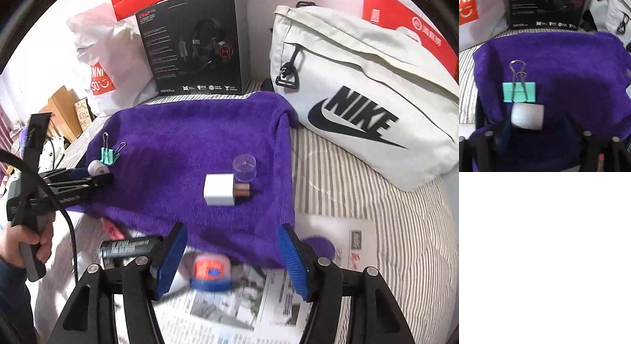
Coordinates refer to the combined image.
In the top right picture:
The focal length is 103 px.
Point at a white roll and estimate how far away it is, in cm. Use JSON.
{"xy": [527, 116], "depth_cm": 10.0}
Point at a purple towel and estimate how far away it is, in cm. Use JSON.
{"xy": [573, 71], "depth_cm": 17.1}
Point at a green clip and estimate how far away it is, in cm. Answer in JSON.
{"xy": [519, 92], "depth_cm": 12.9}
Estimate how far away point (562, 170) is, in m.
0.09
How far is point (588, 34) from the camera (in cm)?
19.7
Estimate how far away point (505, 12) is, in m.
0.21
